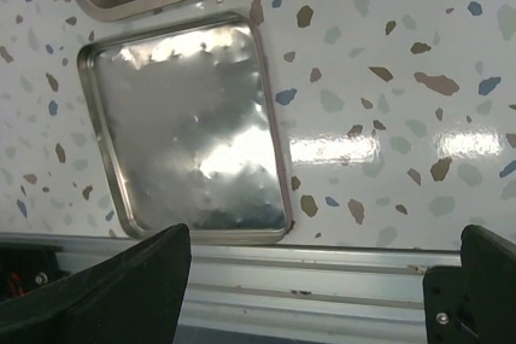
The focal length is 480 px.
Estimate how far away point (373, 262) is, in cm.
37.9
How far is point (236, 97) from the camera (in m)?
0.381
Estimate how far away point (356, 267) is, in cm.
38.6
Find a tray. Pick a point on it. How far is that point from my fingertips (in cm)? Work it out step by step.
Where the fingertips would meet: at (324, 237), depth ~ 14.9 cm
Tray: at (176, 93), depth ~ 40.2 cm
Forward = object depth - fingertip depth = 40.2 - 14.9 = 25.3 cm
Right of the fingertips ~ -12.8 cm
Down from the fingertips ~ -9.1 cm
Total distance = sqrt(forward**2 + right**2 + down**2) = sqrt(25.3**2 + (-12.8)**2 + (-9.1)**2) = 29.8 cm
